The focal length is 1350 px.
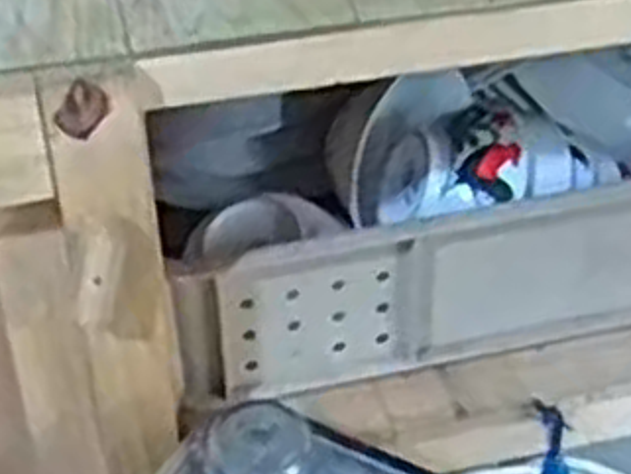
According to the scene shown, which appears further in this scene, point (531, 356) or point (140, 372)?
point (531, 356)

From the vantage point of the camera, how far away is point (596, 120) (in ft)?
3.737

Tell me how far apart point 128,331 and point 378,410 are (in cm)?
21.9

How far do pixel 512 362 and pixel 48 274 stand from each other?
36.6cm

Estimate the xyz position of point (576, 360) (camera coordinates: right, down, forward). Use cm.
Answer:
(19.5, 9.2, 101.6)

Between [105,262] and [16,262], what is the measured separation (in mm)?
72

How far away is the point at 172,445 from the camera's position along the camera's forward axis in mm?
883

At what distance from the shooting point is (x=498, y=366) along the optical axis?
3.240 ft

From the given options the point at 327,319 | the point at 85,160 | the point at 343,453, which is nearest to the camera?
the point at 85,160

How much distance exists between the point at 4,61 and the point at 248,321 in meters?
0.284

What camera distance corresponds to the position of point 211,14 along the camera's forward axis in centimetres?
74.6

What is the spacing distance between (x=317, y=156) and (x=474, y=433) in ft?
0.793

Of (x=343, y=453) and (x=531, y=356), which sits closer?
(x=343, y=453)

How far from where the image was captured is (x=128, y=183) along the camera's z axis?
0.755 m

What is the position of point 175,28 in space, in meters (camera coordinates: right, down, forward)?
(-0.077, -0.114, 0.737)

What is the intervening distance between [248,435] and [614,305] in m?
0.337

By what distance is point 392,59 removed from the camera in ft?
2.483

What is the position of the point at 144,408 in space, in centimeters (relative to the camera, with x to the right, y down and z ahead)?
(-10.9, 10.8, 85.9)

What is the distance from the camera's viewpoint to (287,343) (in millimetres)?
948

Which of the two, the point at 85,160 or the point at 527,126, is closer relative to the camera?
the point at 85,160

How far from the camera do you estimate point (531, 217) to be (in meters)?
0.922

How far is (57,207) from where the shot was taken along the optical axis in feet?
2.492

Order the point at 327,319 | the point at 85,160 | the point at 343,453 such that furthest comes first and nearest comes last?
the point at 327,319
the point at 343,453
the point at 85,160
